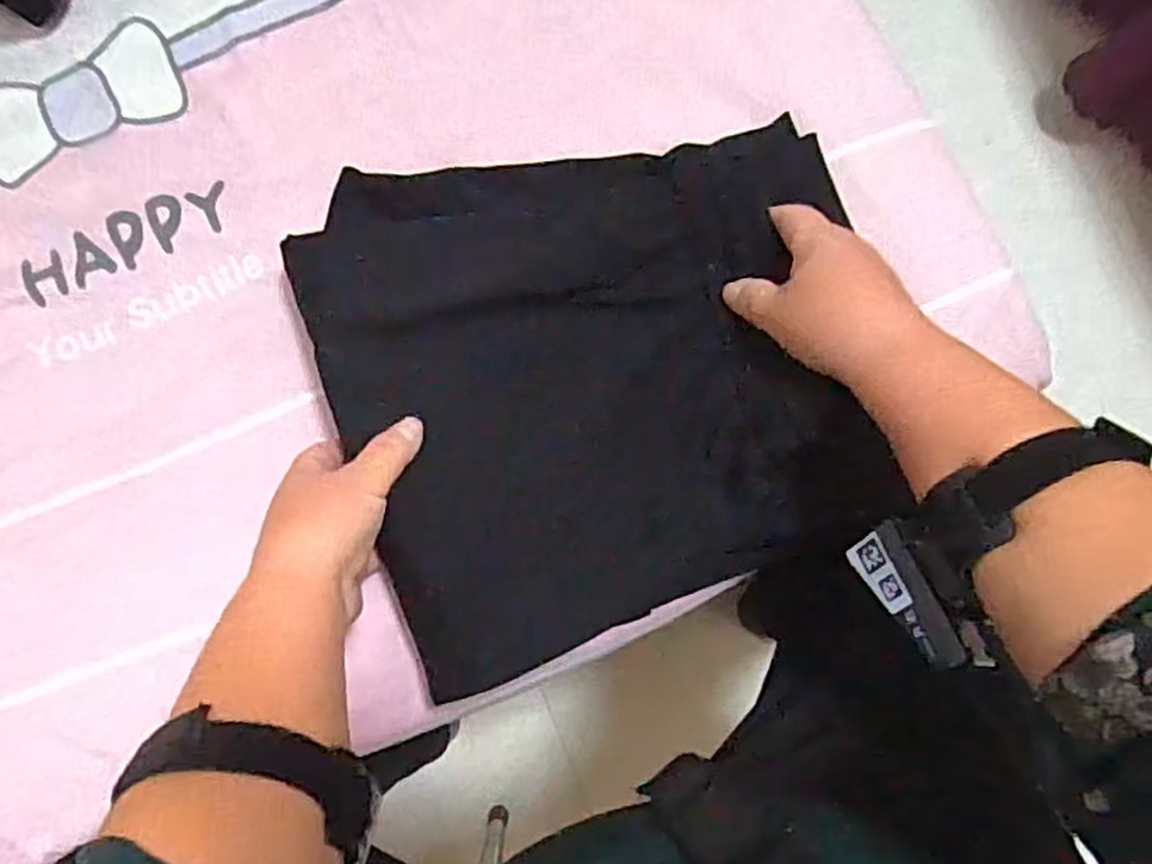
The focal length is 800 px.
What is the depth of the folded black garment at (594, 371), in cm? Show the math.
Edges: (324, 399), (849, 222)
Real size ≈ 31.1 cm
Size in pixels = √((849 − 324)² + (399 − 222)²) = 554 px
Depth = focal length × real size ÷ size in pixels = 800 × 31.1 ÷ 554 = 44.9 cm
